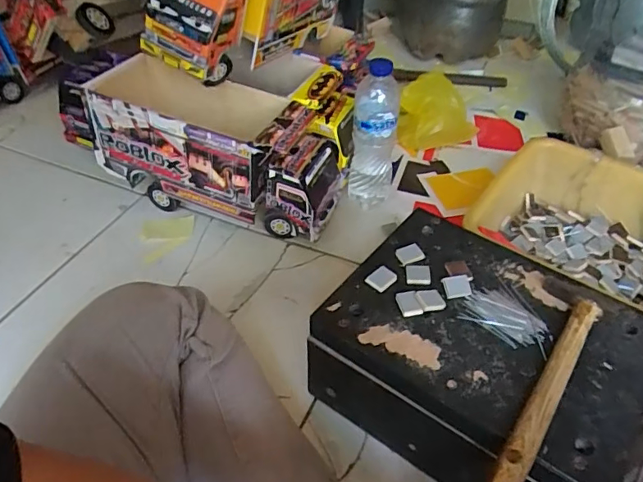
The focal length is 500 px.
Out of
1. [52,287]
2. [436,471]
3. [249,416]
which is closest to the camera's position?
[249,416]

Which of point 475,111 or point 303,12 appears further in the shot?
point 475,111

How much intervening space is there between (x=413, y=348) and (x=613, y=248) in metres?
0.396

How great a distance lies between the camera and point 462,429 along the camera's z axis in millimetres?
415

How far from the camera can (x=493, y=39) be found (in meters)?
1.156

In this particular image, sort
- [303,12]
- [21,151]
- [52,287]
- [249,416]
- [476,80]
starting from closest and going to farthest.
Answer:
[249,416]
[52,287]
[303,12]
[21,151]
[476,80]

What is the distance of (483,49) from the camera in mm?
1172

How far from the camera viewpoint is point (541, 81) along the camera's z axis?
1155 mm

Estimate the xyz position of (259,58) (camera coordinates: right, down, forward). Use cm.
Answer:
(-8.6, -25.6, 70.7)

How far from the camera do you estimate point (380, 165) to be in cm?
73.5

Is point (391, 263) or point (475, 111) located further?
point (475, 111)

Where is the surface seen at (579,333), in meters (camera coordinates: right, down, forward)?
(0.230, 0.082, 0.438)

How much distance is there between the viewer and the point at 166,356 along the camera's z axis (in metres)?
0.430

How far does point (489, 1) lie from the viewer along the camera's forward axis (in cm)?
108.1

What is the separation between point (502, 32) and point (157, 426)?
122.4 centimetres

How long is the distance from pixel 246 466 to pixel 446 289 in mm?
242

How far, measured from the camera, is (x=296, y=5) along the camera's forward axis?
731 millimetres

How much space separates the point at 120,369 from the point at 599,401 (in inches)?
15.49

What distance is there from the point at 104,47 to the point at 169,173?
8.77 inches

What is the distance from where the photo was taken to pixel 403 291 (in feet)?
1.600

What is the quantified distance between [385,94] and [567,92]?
44.6 centimetres

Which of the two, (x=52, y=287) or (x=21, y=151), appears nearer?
(x=52, y=287)

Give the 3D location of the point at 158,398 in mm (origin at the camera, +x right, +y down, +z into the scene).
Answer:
(-130, 126, 406)
